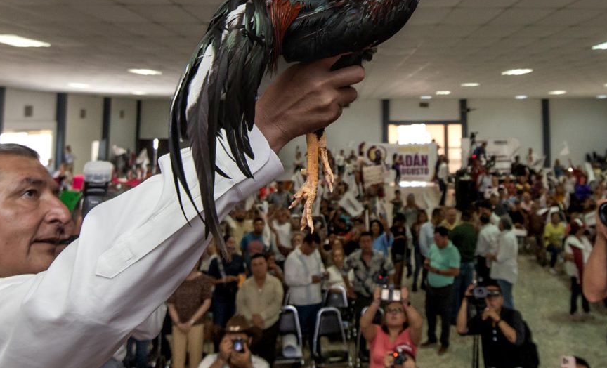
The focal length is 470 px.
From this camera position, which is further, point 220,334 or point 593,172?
point 593,172

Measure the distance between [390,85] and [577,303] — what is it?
24.8 ft

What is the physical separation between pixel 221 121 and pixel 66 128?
58.0 ft

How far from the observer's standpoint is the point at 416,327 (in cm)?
382

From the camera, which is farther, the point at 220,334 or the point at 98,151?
the point at 98,151

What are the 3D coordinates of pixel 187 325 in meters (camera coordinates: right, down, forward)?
(-1.01, 1.22, 4.30)

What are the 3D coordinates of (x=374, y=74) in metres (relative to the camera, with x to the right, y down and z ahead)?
(1.56, -2.42, 10.24)

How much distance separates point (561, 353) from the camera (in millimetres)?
5066

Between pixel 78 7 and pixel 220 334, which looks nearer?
pixel 220 334

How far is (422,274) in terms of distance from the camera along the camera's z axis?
785cm

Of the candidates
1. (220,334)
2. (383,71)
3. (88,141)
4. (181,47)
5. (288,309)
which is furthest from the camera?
(88,141)

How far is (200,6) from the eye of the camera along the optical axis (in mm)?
4884

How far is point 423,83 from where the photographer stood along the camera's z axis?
39.5ft

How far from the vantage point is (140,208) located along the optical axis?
541 mm

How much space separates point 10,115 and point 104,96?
155 inches

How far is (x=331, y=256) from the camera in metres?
5.64

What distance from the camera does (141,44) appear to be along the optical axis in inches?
274

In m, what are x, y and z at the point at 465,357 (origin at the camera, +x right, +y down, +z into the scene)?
(1.71, 1.80, 5.17)

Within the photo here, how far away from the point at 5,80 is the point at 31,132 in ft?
11.6

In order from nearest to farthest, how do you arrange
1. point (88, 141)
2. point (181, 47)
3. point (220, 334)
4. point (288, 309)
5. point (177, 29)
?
point (220, 334)
point (288, 309)
point (177, 29)
point (181, 47)
point (88, 141)

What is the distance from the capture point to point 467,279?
19.5ft

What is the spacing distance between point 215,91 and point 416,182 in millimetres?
10070

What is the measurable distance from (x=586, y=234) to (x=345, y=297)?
152 inches
